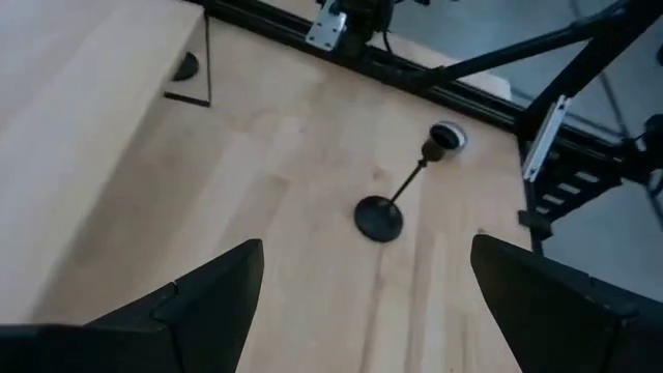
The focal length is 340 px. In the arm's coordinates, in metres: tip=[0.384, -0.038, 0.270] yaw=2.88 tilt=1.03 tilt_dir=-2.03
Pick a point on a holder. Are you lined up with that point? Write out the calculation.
Holder: pixel (392, 205)
Where the gripper would land if lowered straight down: below the picture
Offset right in the picture ≈ 0.146 m
Offset up in the picture ≈ 0.206 m
Picture right, in the arm's axes = (cos(yaw), sin(yaw)) = (cos(2.88), sin(2.88)) = (-0.966, 0.259)
Picture up, in the arm's axes = (-sin(yaw), cos(yaw)) = (-0.259, -0.966)
Move = offset right × picture right + offset up × picture up = 0.146 × (-0.966, 0.259) + 0.206 × (-0.259, -0.966) = (-0.194, -0.161) m
Target = tip + move = (0.384, -0.038) + (-0.194, -0.161) = (0.190, -0.199) m
Length of the move = √((-0.194)² + (-0.161)²) = 0.252 m
Lined up (within 0.02 m)? 0.252 ≥ 0.02, so no
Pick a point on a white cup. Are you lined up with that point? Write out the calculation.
White cup: pixel (447, 135)
Where the gripper would land if lowered straight down: below the picture
Offset right in the picture ≈ 0.133 m
Offset up in the picture ≈ 0.188 m
Picture right, in the arm's axes = (cos(yaw), sin(yaw)) = (cos(2.88), sin(2.88)) = (-0.966, 0.259)
Picture up, in the arm's axes = (-sin(yaw), cos(yaw)) = (-0.259, -0.966)
Move = offset right × picture right + offset up × picture up = 0.133 × (-0.966, 0.259) + 0.188 × (-0.259, -0.966) = (-0.177, -0.147) m
Target = tip + move = (0.384, -0.038) + (-0.177, -0.147) = (0.207, -0.185) m
Length of the move = √((-0.177)² + (-0.147)²) = 0.230 m
Lined up (within 0.02 m)? 0.230 ≥ 0.02, so no
